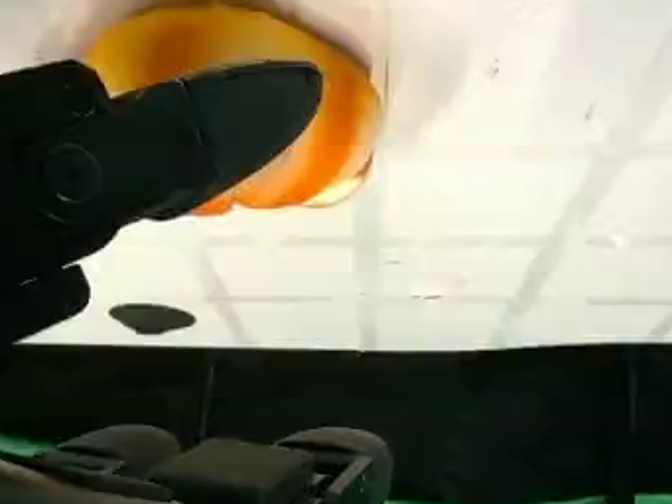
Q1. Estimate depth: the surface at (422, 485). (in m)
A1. 0.736 m

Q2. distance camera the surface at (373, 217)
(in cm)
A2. 34.0 cm

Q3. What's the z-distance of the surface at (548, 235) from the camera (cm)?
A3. 35.3 cm

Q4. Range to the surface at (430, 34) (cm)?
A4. 22.6 cm

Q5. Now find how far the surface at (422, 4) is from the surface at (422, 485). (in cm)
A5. 59.8 cm

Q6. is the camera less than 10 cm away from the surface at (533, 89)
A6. no

